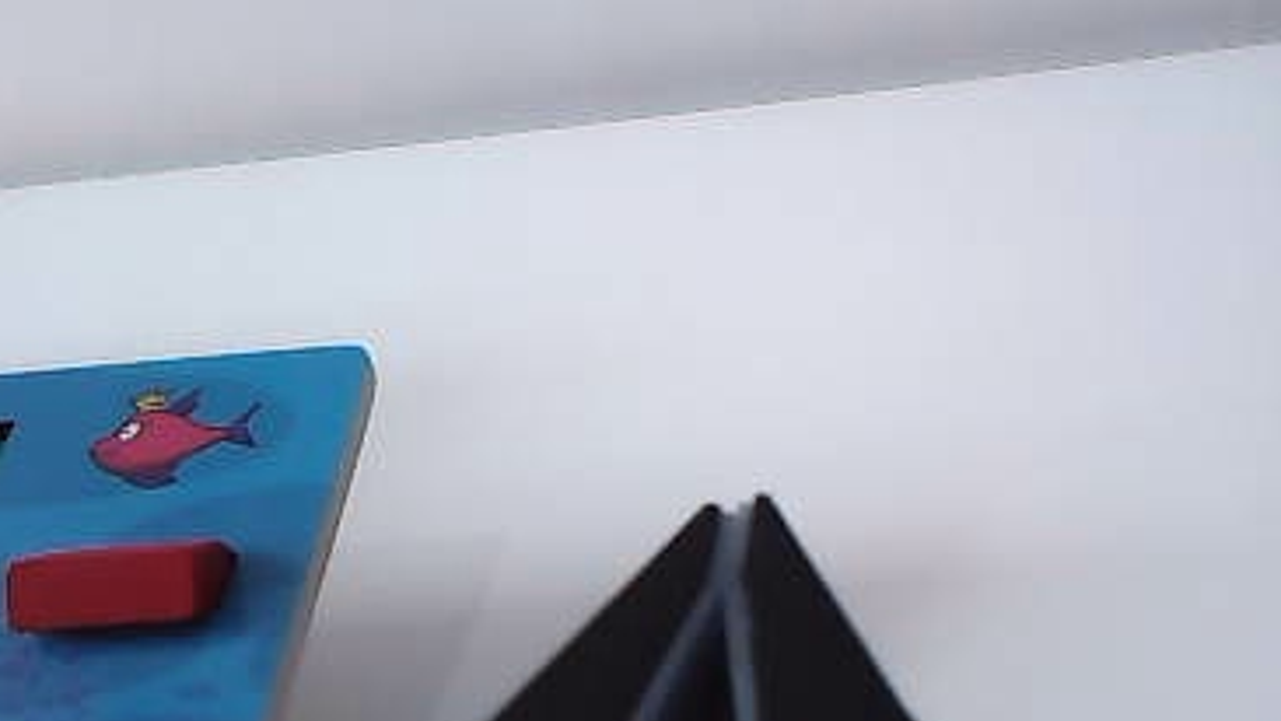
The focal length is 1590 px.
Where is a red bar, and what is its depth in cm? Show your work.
Position in the image: (134, 586)
Edge pixels: (7, 593), (230, 579)
Size in the image = √((230 - 7)² + (593 - 579)²) = 223 px
Physical size ≈ 3.4 cm
Depth = focal length × physical size / size in the image = 1590 × 3.4 / 223 = 24.2 cm
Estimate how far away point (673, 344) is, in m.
0.394
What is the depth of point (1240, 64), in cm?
51.0
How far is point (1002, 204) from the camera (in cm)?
44.1
